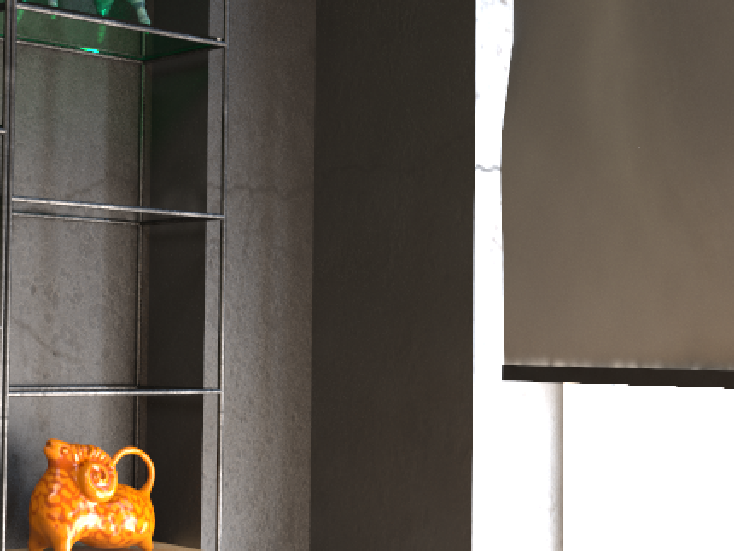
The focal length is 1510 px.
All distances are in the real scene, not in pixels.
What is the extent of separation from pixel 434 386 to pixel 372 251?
315 mm

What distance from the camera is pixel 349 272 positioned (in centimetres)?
312

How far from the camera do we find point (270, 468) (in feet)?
10.1

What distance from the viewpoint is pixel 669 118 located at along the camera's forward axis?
2621 millimetres

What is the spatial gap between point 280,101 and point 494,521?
96 centimetres

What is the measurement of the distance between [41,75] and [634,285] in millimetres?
1202

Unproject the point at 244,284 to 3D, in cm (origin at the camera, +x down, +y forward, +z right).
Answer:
(2, 305, -25)

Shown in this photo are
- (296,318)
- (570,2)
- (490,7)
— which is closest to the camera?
(570,2)

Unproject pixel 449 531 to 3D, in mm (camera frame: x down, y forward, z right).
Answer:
(488, 2904, 156)

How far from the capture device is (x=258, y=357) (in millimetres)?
3075

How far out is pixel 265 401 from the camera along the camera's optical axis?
3.09m

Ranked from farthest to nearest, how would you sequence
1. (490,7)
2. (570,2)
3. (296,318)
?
(296,318) > (490,7) > (570,2)

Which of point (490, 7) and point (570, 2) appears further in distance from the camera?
point (490, 7)

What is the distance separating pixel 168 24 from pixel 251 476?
0.94 meters

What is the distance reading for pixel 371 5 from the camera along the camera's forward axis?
311cm

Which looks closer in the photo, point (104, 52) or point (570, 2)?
point (570, 2)

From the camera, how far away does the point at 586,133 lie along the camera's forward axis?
2.72 m

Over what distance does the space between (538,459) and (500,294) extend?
1.13ft

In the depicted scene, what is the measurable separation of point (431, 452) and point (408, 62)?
0.77 meters

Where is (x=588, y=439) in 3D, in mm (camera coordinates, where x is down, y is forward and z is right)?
(325, 3050, 436)

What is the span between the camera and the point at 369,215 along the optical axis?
3084 millimetres

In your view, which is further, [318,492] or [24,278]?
[318,492]

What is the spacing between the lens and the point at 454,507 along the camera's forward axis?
2898mm
